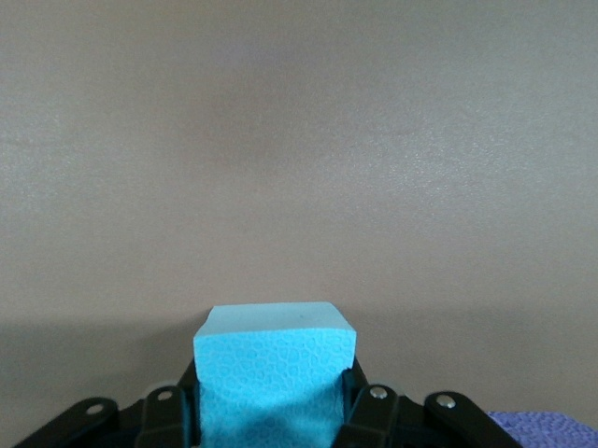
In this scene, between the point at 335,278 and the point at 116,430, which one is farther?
the point at 335,278

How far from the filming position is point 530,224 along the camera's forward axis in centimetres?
20.1

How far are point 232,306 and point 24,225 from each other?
11.1cm

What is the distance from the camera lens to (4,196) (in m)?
0.179

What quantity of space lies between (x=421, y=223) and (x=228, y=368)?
127 millimetres

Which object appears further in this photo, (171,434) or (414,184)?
(414,184)

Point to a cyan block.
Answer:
(273,359)

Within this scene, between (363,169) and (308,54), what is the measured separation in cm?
6.9

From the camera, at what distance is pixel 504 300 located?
0.650 ft

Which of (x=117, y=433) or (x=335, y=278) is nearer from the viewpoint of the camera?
(x=117, y=433)

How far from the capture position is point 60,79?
0.183 m

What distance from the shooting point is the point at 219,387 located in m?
0.121

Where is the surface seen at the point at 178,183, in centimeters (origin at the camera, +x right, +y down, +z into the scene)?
(-6.3, -2.2, 18.6)

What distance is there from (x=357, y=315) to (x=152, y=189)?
0.125 meters

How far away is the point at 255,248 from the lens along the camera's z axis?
188 mm

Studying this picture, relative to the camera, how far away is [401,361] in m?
0.190

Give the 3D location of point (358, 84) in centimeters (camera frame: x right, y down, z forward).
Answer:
(3.1, -7.7, 19.6)

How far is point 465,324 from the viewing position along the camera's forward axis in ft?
0.641
